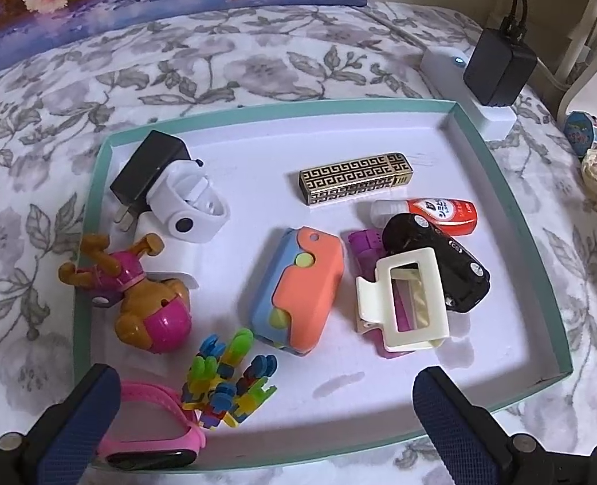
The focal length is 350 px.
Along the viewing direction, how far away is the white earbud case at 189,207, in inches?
around 7.0 in
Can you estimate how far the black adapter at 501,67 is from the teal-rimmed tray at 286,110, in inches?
around 7.3 in
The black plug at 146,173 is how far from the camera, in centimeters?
around 20.4 cm
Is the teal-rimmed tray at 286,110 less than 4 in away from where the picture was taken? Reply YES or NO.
NO
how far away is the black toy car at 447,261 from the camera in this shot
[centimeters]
around 19.4 cm
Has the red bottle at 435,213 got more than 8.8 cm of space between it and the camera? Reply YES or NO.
YES
